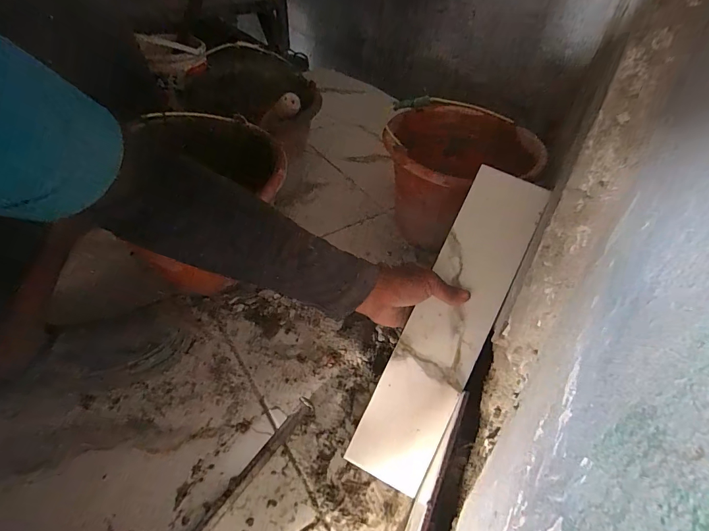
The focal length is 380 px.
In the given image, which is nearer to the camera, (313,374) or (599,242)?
(599,242)

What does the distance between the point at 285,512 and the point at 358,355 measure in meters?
0.210

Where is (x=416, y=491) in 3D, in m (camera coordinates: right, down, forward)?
(0.071, 0.257, 0.429)

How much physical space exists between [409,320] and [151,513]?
0.355 meters

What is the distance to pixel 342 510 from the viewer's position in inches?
16.63

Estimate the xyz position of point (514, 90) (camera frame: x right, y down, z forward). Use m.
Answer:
(0.618, -0.675, 1.455)

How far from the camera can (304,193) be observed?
0.845 meters

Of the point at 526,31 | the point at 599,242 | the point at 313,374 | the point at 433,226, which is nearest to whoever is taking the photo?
the point at 599,242

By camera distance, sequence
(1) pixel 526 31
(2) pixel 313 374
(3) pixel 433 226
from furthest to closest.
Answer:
(1) pixel 526 31
(3) pixel 433 226
(2) pixel 313 374

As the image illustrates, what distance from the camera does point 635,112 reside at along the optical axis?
318 millimetres

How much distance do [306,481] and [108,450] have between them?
241 millimetres

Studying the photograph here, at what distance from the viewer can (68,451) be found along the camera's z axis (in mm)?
448

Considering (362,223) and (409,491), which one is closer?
(409,491)

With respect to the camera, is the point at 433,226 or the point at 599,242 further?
the point at 433,226

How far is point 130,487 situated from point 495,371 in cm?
43.0

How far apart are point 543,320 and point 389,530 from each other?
28.4 centimetres

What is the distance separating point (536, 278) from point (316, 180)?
607mm

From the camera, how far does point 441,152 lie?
2.591ft

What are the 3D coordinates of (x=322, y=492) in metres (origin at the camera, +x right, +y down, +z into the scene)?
(-0.037, 0.261, 0.434)

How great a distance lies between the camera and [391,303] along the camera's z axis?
0.418 m

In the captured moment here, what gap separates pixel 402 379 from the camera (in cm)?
44.8

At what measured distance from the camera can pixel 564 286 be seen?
1.072ft

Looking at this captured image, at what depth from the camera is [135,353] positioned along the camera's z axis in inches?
19.33
